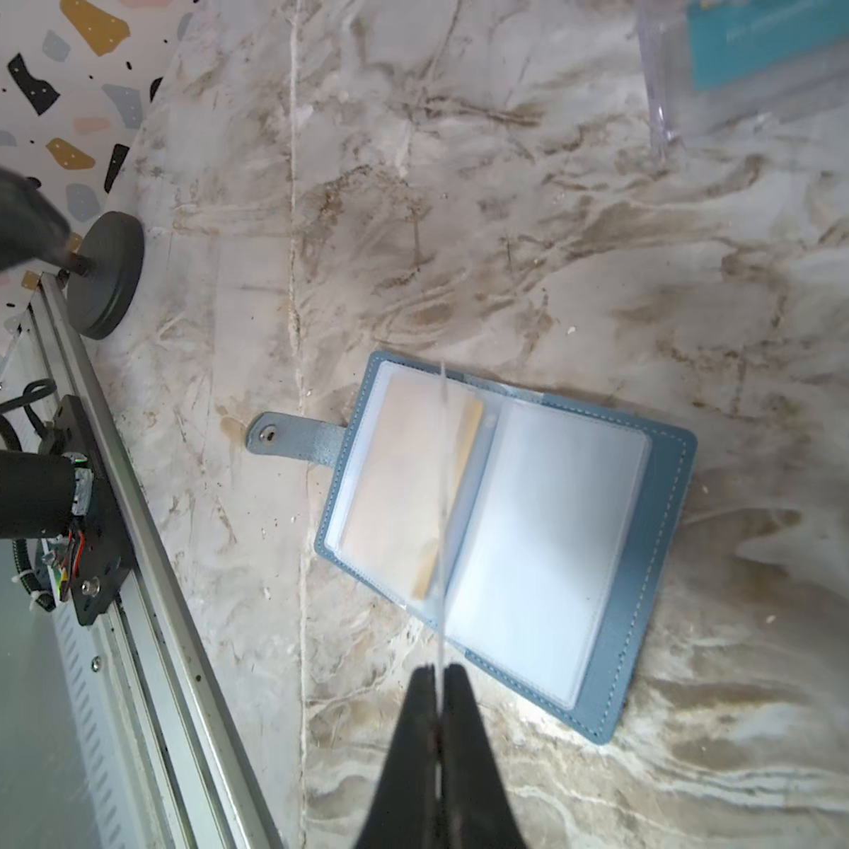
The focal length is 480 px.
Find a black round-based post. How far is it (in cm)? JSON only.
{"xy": [102, 267], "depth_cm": 42.4}
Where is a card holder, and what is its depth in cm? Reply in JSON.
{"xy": [574, 475], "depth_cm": 17.5}
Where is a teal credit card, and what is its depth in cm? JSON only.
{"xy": [743, 33], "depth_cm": 16.2}
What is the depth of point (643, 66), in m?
0.20
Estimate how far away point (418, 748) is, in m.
0.07
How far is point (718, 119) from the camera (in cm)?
17.7
